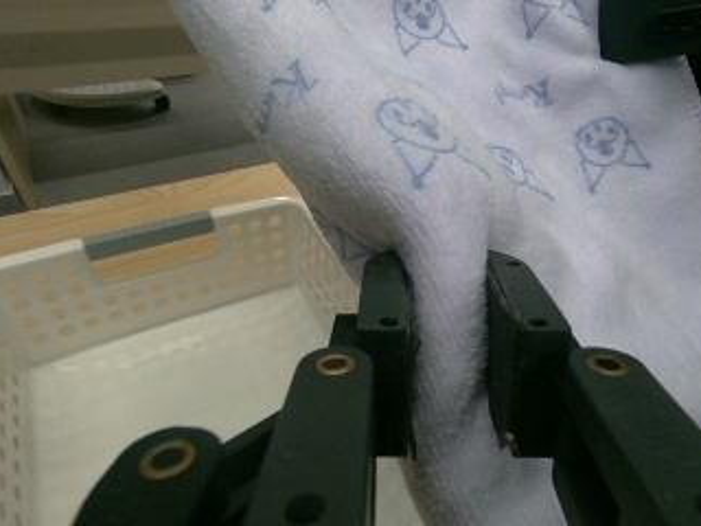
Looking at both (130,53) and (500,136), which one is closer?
(500,136)

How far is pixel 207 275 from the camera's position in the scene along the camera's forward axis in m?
0.359

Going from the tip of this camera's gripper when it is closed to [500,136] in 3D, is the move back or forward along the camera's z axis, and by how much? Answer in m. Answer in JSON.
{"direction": "forward", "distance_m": 0.033}

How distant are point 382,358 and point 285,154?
4.6 cm

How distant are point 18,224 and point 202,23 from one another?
0.431 metres

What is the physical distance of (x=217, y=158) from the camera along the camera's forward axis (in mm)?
1608

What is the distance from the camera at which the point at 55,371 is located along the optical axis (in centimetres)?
33.5

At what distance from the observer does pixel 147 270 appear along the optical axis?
0.362m

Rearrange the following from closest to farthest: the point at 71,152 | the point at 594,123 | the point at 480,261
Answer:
1. the point at 480,261
2. the point at 594,123
3. the point at 71,152

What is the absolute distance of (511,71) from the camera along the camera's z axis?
157 mm

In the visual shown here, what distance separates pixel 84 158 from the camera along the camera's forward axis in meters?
1.563

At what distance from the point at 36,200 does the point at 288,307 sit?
1.315 meters

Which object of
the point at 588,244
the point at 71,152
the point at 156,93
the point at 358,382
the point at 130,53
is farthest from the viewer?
the point at 156,93

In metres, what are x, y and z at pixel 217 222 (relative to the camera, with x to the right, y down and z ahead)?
(-0.091, -0.028, 0.340)

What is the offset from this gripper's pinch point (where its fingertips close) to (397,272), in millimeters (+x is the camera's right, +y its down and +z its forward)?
(-11, -6, -21)

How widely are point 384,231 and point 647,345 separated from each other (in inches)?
3.52

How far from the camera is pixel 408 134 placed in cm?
9.3

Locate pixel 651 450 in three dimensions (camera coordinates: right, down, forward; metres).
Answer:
(0.034, 0.021, 0.051)

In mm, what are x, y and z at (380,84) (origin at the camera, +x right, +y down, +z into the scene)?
(6, -37, 97)

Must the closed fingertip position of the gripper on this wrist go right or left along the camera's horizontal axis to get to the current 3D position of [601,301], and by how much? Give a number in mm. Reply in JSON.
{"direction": "right", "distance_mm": 48}

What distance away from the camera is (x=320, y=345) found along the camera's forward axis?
0.359 meters

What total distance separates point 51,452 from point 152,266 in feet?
0.444

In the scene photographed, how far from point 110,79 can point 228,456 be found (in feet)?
4.785

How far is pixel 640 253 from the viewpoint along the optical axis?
5.91 inches

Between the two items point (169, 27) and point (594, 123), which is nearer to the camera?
point (594, 123)

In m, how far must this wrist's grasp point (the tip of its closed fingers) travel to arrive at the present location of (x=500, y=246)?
0.019

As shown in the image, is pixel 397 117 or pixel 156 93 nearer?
pixel 397 117
